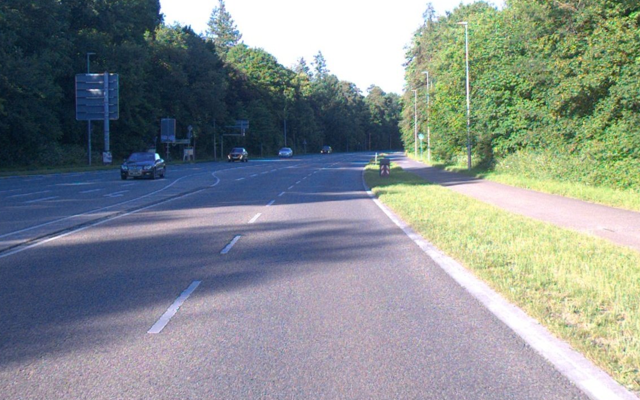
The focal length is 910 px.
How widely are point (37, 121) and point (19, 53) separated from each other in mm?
8384

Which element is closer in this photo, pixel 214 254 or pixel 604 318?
pixel 604 318

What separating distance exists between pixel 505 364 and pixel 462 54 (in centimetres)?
4912

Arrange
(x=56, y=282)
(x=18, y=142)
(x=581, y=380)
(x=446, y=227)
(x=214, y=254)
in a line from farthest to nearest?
(x=18, y=142), (x=446, y=227), (x=214, y=254), (x=56, y=282), (x=581, y=380)

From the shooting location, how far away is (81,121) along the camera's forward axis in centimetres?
7371

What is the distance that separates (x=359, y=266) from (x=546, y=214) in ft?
35.4

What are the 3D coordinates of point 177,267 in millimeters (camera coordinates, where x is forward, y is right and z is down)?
(12331, -1923, 869)

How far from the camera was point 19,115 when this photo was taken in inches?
2183

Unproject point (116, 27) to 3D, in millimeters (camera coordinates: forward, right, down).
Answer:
(74931, -17021, -13652)

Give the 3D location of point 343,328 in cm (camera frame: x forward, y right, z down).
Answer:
(817, 21, 110)

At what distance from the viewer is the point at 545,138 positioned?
134ft

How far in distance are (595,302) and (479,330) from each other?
204 cm

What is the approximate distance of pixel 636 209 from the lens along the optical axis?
21.9 meters

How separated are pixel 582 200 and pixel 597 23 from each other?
1256 centimetres

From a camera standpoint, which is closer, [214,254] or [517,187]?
[214,254]

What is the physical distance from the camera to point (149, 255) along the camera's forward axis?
1365cm

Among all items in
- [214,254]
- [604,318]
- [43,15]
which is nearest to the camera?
[604,318]

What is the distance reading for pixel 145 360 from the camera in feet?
22.6

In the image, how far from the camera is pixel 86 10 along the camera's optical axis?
7028 cm

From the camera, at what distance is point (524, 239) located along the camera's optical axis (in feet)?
53.7

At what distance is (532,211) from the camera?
23.5 metres

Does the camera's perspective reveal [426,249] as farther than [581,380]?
Yes

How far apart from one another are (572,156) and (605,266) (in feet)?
71.2
